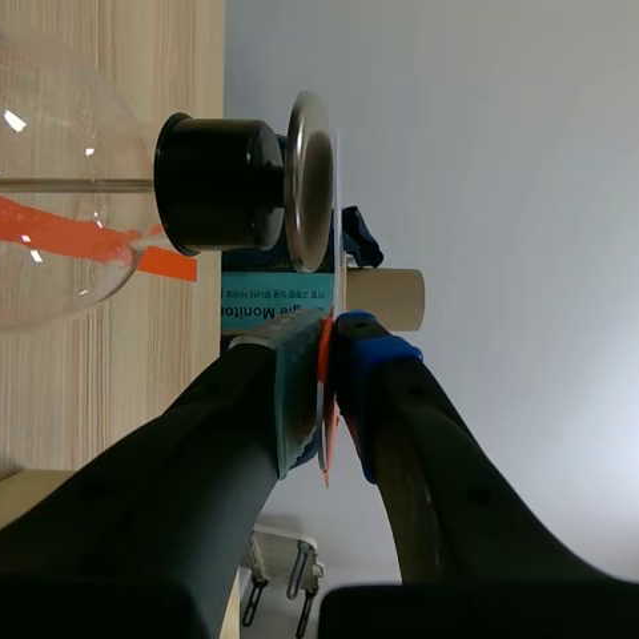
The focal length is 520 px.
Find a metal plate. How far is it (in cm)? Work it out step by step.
Position in the image: (308, 199)
Opposite edges: (308, 92), (308, 272)
Apparent size = 272 - 92 = 180 px
True size ≈ 4.6 cm
Distance from the camera = focal length * true size / apparent size = 520 * 4.6 / 180 = 13.3 cm
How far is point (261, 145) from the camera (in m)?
0.136
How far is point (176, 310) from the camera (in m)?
0.410
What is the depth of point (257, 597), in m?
2.325
